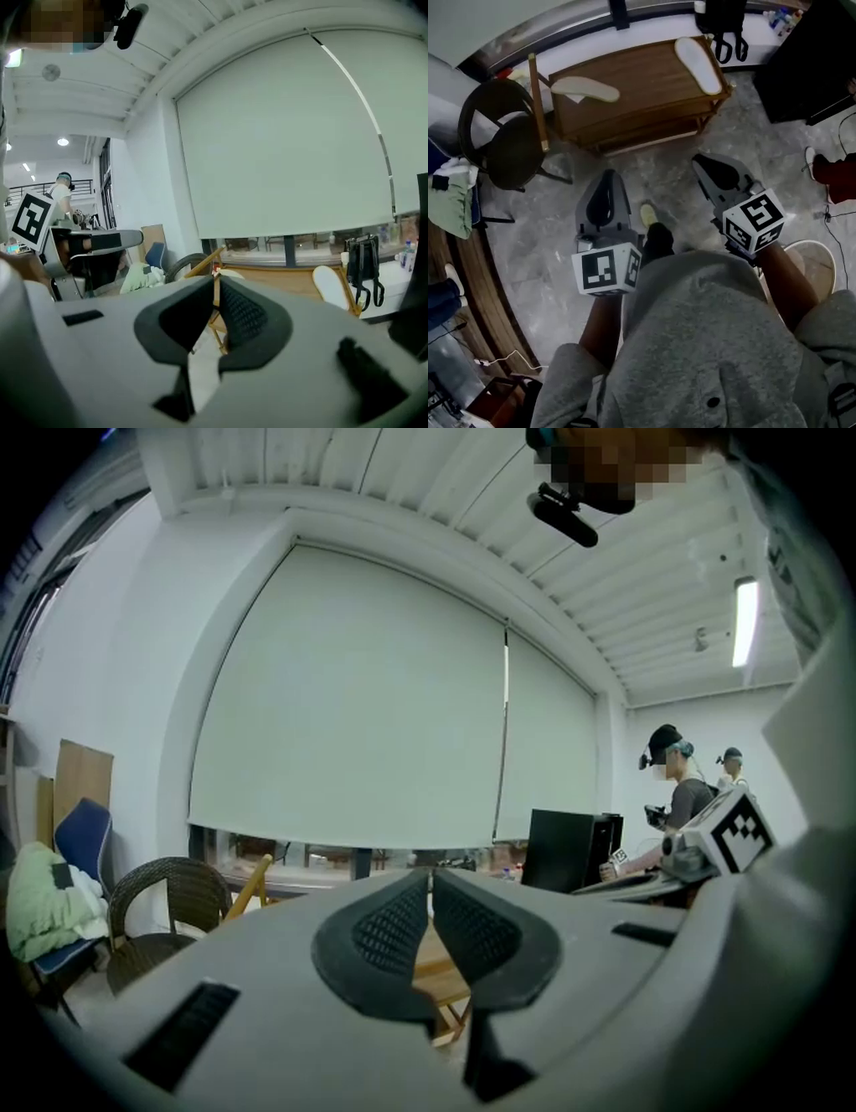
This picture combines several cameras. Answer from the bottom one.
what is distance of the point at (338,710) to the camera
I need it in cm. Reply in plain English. 92.9 cm from the camera.
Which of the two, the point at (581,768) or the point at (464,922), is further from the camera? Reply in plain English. It's the point at (581,768).
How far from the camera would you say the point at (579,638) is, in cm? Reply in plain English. I'd estimate 167.5 cm.
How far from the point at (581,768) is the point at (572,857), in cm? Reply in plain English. The distance is about 161.6 cm.
